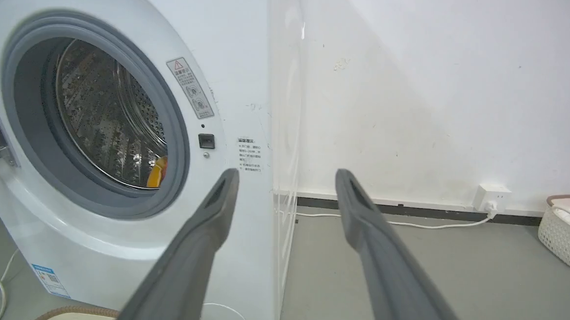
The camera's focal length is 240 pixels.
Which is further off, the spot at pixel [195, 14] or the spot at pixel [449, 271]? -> the spot at pixel [449, 271]
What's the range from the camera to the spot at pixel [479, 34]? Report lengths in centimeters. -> 64.7 cm
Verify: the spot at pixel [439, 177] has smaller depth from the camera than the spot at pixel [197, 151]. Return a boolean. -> false
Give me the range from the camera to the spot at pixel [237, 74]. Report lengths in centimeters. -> 27.6 cm
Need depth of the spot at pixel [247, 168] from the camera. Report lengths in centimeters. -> 32.6 cm
